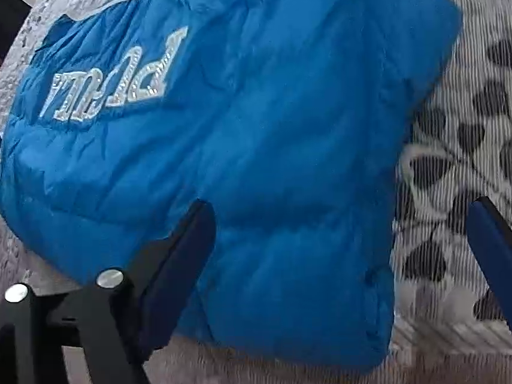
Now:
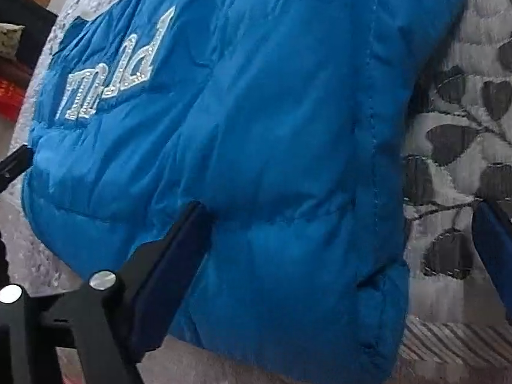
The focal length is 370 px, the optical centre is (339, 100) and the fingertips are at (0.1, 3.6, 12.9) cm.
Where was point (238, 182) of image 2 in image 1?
[264, 197]
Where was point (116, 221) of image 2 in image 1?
[131, 226]
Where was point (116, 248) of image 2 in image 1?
[128, 250]
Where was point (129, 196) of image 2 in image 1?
[147, 204]
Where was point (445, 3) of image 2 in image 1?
[438, 58]
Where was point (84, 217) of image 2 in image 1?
[90, 221]
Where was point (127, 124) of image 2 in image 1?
[144, 137]
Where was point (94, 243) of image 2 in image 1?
[99, 245]
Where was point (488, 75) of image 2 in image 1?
[465, 116]
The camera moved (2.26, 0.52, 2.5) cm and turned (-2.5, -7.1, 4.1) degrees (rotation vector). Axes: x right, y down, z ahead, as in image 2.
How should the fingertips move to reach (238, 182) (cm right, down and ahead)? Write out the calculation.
Match in image 1: (264, 197)
Lens distortion: small
Without the rotation = (264, 197) rotated by (2.5, 7.1, -4.1) degrees = (318, 182)
Disparity in x = 318 - 238 = 80 px
Pixels from centre = 318 - 339 = -21 px
Depth = (focal length · move right - pixels from centre · move ahead) / disparity = (370 · 2.26 - (-21) · 2.5) / 80 = (836.2 - (-52.5)) / 80 = 888.7 / 80 = 11.1 cm
Right of the camera ≈ -3.2 cm
Down from the camera ≈ 2.6 cm
Offset = (right, down, depth) - fingertips = (-3.2, 2.6, 11.1) - (0.1, 3.6, 12.9) = (-3.3, -1.0, -1.8) cm
Is that point where the fingertips would close? maybe
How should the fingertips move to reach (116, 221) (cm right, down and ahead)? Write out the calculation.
Match in image 1: (131, 226)
Lens distortion: too large to triangulate
Estimated depth ≈ 14.8 cm
Right of the camera ≈ -10.8 cm
Down from the camera ≈ 5.8 cm
Offset = (right, down, depth) - fingertips = (-10.8, 5.8, 14.8) - (0.1, 3.6, 12.9) = (-10.9, 2.2, 1.9) cm
Is that point where the fingertips would close? no
